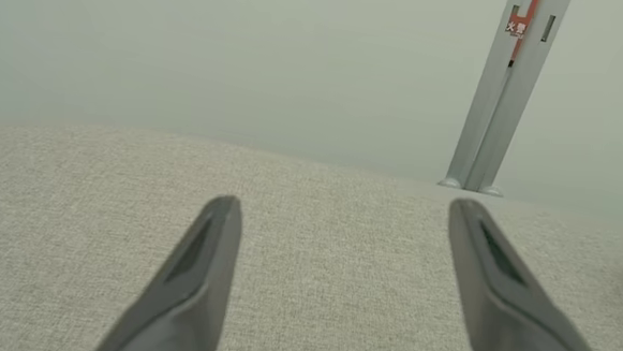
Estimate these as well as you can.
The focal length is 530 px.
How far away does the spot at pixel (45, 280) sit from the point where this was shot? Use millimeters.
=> 279 mm
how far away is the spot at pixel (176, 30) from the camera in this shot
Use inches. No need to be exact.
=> 28 in
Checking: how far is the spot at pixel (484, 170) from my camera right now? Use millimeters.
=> 788 mm
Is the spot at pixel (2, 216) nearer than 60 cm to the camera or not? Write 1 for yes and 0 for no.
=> 1
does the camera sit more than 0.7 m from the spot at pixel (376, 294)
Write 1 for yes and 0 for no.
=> 0
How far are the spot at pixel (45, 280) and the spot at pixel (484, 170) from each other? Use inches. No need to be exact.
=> 26 in
